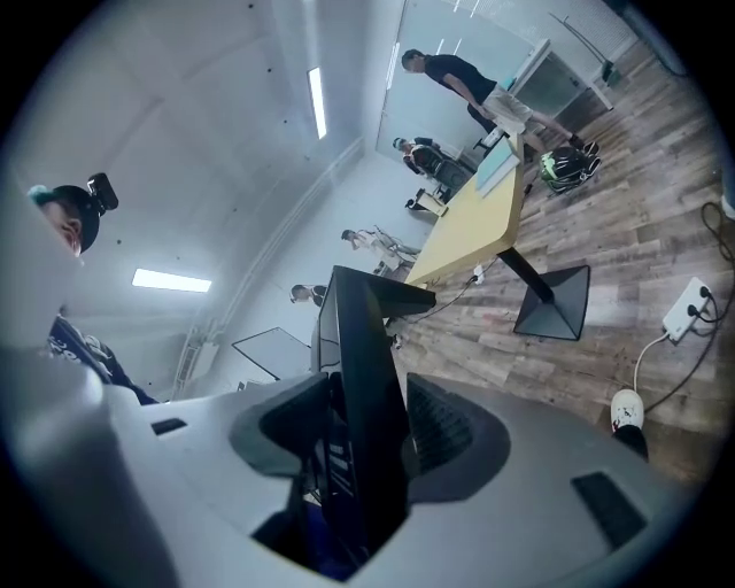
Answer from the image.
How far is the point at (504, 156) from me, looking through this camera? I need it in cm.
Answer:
35.3 centimetres
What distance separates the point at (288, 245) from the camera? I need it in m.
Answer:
3.449 metres
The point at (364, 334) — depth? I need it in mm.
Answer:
114 millimetres
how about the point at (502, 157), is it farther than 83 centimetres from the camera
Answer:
no
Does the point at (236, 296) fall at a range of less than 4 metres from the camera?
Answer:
yes
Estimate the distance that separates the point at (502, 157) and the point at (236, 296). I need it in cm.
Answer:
396.8 centimetres
